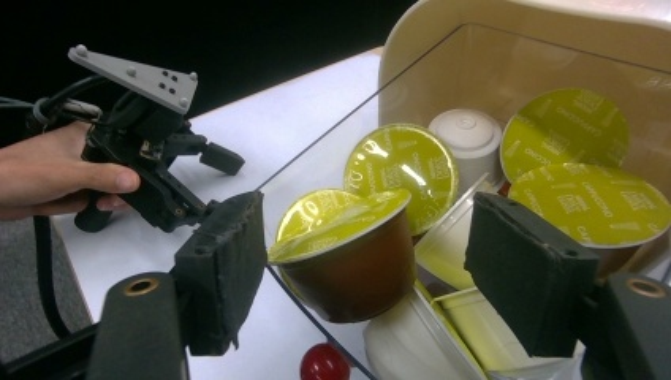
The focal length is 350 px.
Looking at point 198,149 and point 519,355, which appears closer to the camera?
point 519,355

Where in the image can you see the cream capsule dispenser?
[554,30]

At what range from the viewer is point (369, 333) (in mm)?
119

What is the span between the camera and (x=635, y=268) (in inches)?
4.86

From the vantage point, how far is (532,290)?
0.234 feet

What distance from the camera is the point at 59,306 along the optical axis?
0.961 meters

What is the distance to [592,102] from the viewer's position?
5.96 inches

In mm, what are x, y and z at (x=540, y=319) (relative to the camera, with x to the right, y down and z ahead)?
(42, 26, 70)

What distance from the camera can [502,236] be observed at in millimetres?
81

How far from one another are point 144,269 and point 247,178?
130mm

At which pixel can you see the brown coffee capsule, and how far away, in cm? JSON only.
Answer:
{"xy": [348, 265], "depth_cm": 9.7}

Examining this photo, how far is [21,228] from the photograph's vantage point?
1.169m

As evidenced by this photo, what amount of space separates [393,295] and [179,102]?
20.7 centimetres

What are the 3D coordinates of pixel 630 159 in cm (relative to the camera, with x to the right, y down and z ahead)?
(13.4, -1.4, 15.5)

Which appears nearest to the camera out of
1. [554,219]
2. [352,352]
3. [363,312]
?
[363,312]

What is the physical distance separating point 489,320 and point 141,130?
25.3 centimetres

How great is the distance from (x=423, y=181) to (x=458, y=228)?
33 mm

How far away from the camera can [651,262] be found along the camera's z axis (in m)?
0.118

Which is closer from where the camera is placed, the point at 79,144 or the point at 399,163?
the point at 399,163
